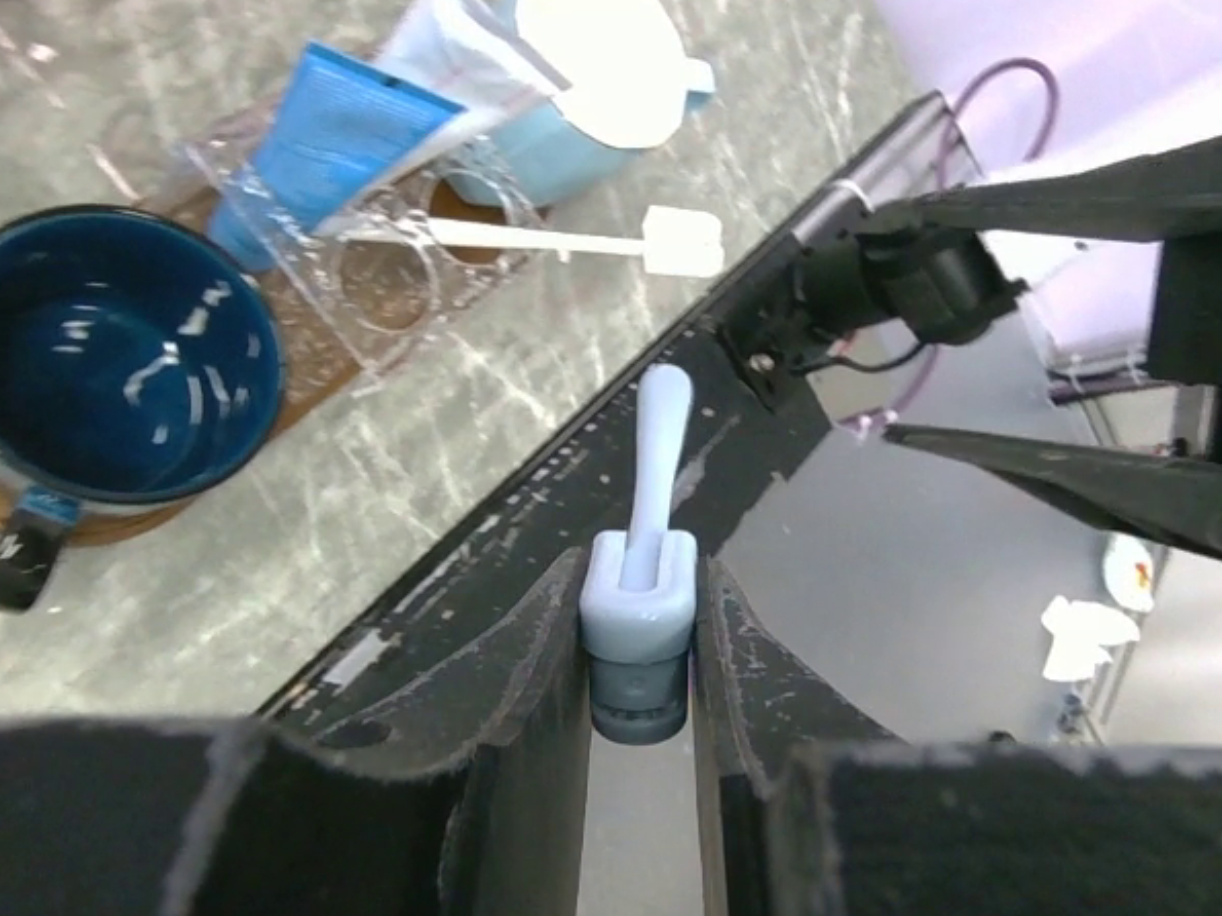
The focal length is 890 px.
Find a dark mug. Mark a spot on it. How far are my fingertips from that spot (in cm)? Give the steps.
Where the fingertips would meet: pixel (649, 572), depth ≈ 14.9 cm
Dark mug: pixel (109, 354), depth ≈ 31.8 cm
Ahead = object depth - fingertip depth = 31.8 - 14.9 = 16.9 cm
Right of the fingertips ≈ -20.2 cm
Down from the fingertips ≈ -5.9 cm
Straight-line distance = sqrt(ahead^2 + right^2 + down^2) = sqrt(16.9^2 + (-20.2)^2 + (-5.9)^2) = 27.0 cm
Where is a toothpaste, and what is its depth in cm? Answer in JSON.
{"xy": [358, 118], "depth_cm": 26.1}
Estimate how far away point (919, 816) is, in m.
0.032
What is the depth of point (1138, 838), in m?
0.031
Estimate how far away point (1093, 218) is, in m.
0.206
